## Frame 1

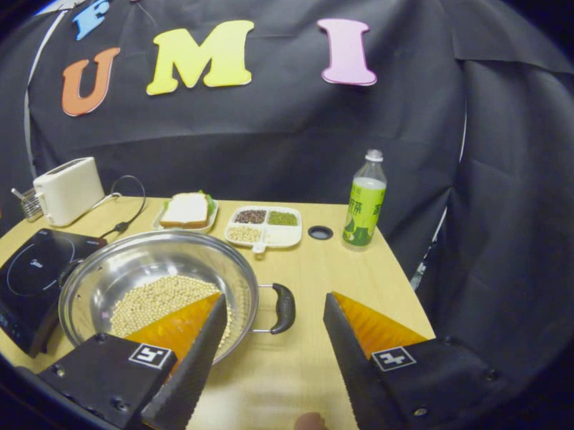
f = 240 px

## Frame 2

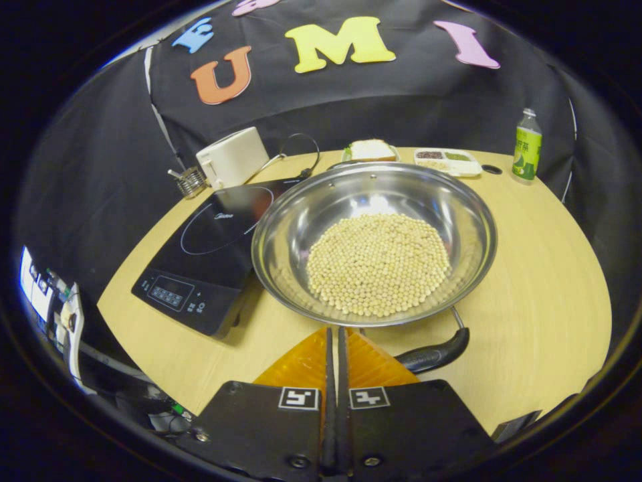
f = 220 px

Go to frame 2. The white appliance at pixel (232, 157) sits 521 mm from the camera.
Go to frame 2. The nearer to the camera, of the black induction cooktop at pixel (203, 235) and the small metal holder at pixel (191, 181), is the black induction cooktop.
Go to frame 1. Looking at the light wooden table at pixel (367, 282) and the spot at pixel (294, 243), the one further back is the spot at pixel (294, 243).
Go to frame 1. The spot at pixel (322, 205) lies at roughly 608 mm from the camera.
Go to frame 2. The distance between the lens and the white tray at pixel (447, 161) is 416 mm.
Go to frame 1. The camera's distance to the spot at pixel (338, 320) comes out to 113 mm.
